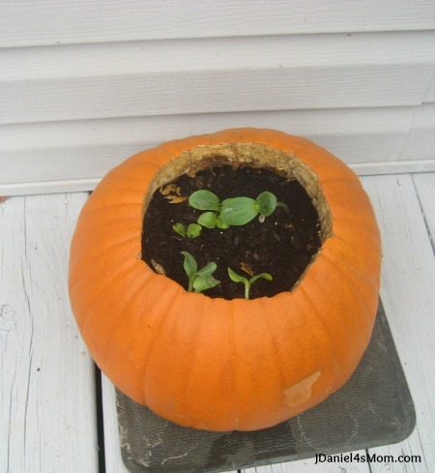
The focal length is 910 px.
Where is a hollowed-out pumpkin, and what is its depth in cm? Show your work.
Location: (220, 332)
Opposite edges: (72, 303), (377, 285)
Size in the image = sqrt((377 - 72)**2 + (303 - 285)**2) = 306 px
Real size ~ 29.0 cm
Distance from the camera = focal length * real size / size in the image = 910 * 29.0 / 306 = 86.2 cm
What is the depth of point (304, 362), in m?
0.849
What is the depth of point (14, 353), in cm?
103.1
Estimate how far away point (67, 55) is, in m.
0.985
